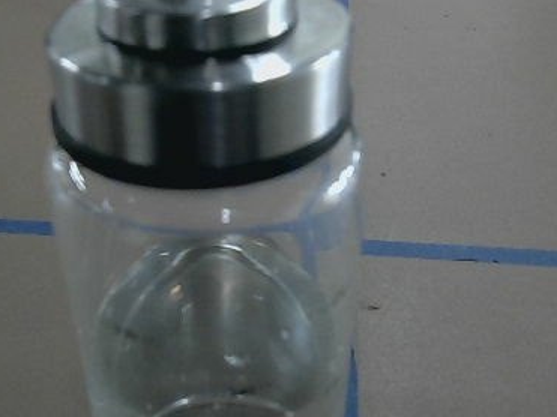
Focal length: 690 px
[request] What depth would a depth sensor at the camera report for pixel x=249, y=98?
[reply] 10.2 centimetres
[request] What margin of depth does pixel x=527, y=303 have over pixel x=131, y=143?
[reply] 19.6 centimetres
[request] From the camera, how far is pixel x=101, y=342?
[reply] 12.5 centimetres
[request] How much greater is the camera distance to pixel x=499, y=347 than to pixel x=108, y=272?
[reply] 16.0 centimetres
[request] what depth is pixel x=197, y=183 at
[reply] 10.5 centimetres
[request] How far is pixel x=249, y=98 to pixel x=131, y=143?
[reply] 1.9 centimetres
[request] how far between pixel x=527, y=303 and pixel x=108, y=272
[reply] 22.3 centimetres
